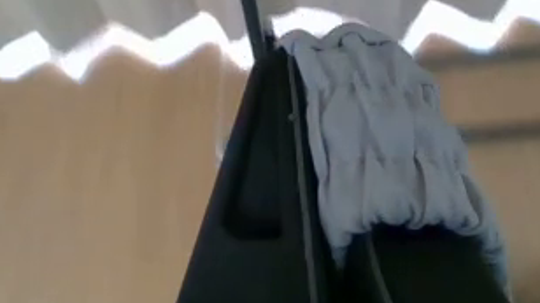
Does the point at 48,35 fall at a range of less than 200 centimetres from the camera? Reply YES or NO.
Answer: YES
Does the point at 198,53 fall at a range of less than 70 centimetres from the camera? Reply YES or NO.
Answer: NO
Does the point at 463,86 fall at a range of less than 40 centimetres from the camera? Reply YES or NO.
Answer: NO
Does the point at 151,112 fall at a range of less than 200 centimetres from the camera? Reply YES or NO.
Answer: YES
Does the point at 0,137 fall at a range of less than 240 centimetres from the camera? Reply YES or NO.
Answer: YES
